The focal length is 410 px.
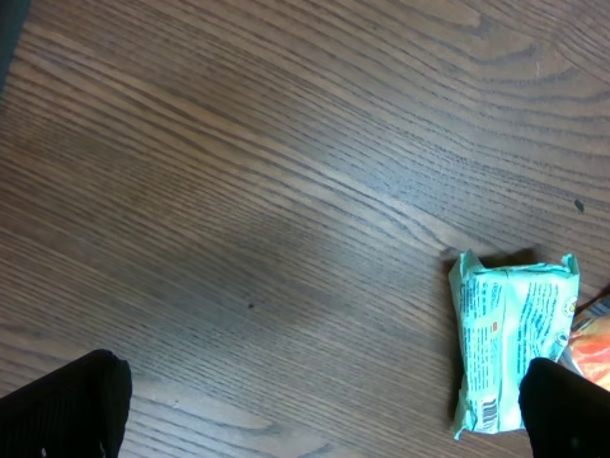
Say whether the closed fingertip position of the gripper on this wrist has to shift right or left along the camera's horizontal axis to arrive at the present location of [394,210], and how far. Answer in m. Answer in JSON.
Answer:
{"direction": "right", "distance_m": 0.053}

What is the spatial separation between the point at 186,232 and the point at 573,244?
0.814ft

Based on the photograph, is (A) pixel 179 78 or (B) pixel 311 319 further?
(B) pixel 311 319

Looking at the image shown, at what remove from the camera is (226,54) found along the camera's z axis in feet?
0.784

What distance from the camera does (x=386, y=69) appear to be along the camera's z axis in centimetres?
24.4

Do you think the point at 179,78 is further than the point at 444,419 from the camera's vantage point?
No

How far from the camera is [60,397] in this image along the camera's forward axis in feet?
0.250

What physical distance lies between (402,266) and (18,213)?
230mm

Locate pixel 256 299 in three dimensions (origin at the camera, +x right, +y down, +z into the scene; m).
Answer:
(-0.030, 0.044, 0.256)

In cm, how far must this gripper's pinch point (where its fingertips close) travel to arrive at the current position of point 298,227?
16.1

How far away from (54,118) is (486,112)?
255 mm

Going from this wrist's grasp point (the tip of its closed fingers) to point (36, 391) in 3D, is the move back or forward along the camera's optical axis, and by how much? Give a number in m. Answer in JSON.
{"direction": "back", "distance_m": 0.022}

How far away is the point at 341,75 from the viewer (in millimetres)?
243

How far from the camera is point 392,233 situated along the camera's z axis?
0.838 feet

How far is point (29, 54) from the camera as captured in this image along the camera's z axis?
23.4 cm

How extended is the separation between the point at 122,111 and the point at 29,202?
0.076 meters

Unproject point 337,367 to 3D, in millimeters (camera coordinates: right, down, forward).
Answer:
(21, 89, 264)

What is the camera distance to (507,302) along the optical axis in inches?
9.20

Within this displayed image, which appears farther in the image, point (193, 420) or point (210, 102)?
point (193, 420)

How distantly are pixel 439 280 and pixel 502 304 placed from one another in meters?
0.041

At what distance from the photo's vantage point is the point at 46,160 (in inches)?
9.51

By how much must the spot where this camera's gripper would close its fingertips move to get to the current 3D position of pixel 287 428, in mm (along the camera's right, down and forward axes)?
(-14, 95, 172)

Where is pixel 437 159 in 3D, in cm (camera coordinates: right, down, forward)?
(8.2, -4.3, 25.2)

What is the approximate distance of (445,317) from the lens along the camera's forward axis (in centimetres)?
26.4

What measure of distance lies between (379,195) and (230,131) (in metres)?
0.097
